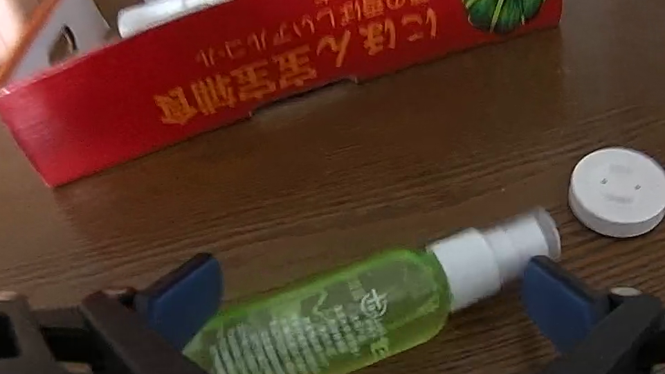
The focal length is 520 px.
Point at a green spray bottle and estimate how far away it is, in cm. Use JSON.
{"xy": [305, 335], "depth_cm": 13.4}
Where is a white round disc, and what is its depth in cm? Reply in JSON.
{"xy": [621, 191], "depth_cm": 18.1}
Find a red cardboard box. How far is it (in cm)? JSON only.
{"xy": [86, 100], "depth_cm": 23.3}
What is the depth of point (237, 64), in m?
0.250
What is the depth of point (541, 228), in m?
0.159
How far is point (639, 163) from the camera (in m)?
0.189
